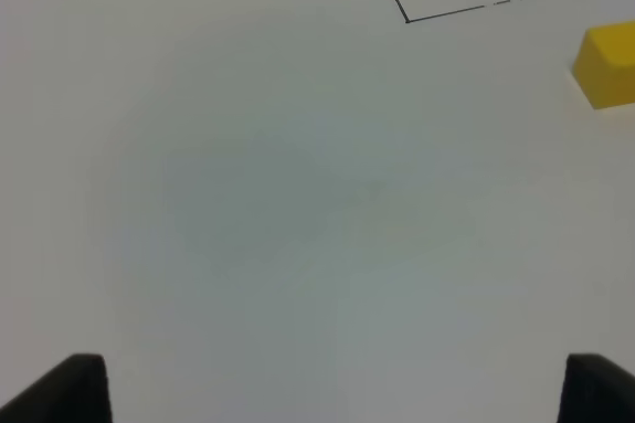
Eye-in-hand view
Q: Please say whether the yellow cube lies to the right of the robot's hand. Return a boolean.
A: True
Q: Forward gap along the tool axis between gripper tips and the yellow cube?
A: ~33.8 centimeters
